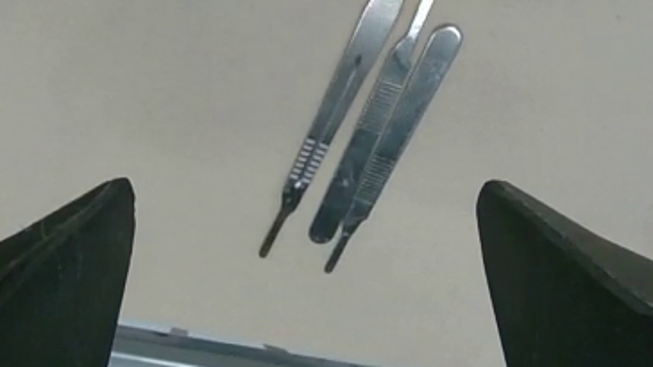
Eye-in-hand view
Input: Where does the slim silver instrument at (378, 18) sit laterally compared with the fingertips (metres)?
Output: Right 0.025m
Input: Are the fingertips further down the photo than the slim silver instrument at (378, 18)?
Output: Yes
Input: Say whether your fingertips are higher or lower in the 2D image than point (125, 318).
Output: Higher
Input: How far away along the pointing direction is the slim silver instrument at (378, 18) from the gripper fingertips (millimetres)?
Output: Approximately 107mm
